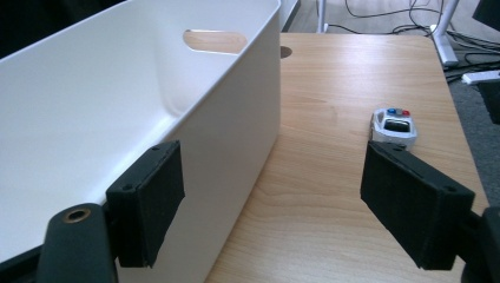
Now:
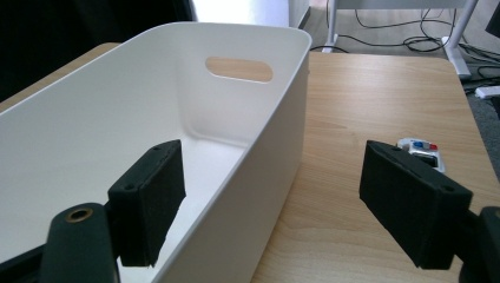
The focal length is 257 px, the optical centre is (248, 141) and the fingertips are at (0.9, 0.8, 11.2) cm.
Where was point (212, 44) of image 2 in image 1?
[188, 16]
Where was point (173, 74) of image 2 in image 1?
[152, 49]
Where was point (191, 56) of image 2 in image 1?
[169, 29]
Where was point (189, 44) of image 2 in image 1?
[166, 16]
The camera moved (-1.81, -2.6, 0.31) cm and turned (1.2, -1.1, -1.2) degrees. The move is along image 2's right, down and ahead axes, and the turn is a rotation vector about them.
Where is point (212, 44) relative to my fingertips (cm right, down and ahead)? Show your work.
In image 1: (188, 16)
Lens distortion: small
Without the rotation = (188, 16) rotated by (-1.2, 1.1, 1.2) degrees = (196, 22)
Shift in y = 22 - 44 = -22 px
Pixels from centre = 22 - 141 = -119 px
Depth = (focal length * move down - pixels from centre * move ahead) / shift = (257 * (-2.6) - (-119) * 0.31) / (-22) = (-668.2 - (-36.89)) / (-22) = -631.31 / (-22) = 28.7 cm
Right of the camera ~ -4.1 cm
Down from the camera ~ -11.0 cm
From the fingertips = (right, down, depth) - fingertips = (-4.1, -11.0, 28.7) - (0.9, 0.8, 11.2) = (-5.0, -11.8, 17.5) cm
Would closing now pinch that exact spot? no
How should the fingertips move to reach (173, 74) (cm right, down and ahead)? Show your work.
In image 1: (152, 49)
Lens distortion: small
Without the rotation = (152, 49) rotated by (-1.2, 1.1, 1.2) degrees = (160, 54)
Shift in y = 54 - 74 = -20 px
Pixels from centre = 54 - 141 = -87 px
Depth = (focal length * move down - pixels from centre * move ahead) / shift = (257 * (-2.6) - (-87) * 0.31) / (-20) = (-668.2 - (-26.97)) / (-20) = -641.23 / (-20) = 32.1 cm
Right of the camera = (x - centre x) * depth / focal length = (173 - 248) * 32.1 / 257 = -9.4 cm
Down from the camera = (y - centre y) * depth / focal length = (74 - 141) * 32.1 / 257 = -8.4 cm
From the fingertips = (right, down, depth) - fingertips = (-9.4, -8.4, 32.1) - (0.9, 0.8, 11.2) = (-10.3, -9.2, 20.9) cm
Would closing now pinch that exact spot? no
